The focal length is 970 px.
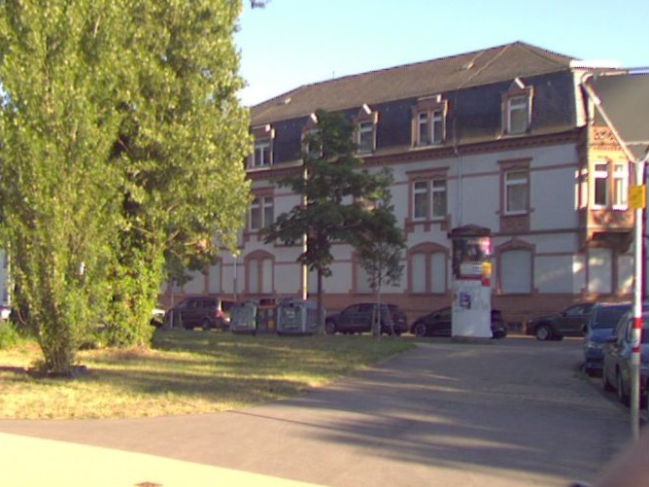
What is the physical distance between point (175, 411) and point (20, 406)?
203 centimetres

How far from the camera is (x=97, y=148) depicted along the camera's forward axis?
15965 millimetres

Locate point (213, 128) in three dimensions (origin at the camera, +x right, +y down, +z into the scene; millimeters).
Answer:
(-2469, -2477, 21480)

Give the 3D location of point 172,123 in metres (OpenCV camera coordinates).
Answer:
(-3.31, -2.54, 21.02)

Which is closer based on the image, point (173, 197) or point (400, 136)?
point (173, 197)

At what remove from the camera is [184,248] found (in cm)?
2317

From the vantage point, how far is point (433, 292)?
52122 mm

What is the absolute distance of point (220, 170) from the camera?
23.6 m

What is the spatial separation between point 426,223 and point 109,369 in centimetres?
3684

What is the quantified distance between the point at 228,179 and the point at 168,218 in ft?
6.49

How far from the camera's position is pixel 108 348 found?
2166 centimetres

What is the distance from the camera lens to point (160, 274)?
22.7 metres

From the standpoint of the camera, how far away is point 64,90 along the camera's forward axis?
15.0 meters

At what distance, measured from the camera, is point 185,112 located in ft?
70.4

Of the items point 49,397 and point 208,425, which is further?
point 49,397

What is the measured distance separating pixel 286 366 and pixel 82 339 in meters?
4.96

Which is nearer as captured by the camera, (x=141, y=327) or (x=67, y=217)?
(x=67, y=217)

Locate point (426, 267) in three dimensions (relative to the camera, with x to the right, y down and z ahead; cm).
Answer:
(515, 125, 5231)

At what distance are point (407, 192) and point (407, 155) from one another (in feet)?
6.25

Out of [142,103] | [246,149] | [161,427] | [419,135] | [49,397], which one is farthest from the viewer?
[419,135]

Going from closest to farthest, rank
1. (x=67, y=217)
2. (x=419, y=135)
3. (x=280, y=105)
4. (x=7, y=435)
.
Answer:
(x=7, y=435)
(x=67, y=217)
(x=419, y=135)
(x=280, y=105)

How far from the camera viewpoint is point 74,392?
13.0 metres

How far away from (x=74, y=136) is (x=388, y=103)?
3972 centimetres
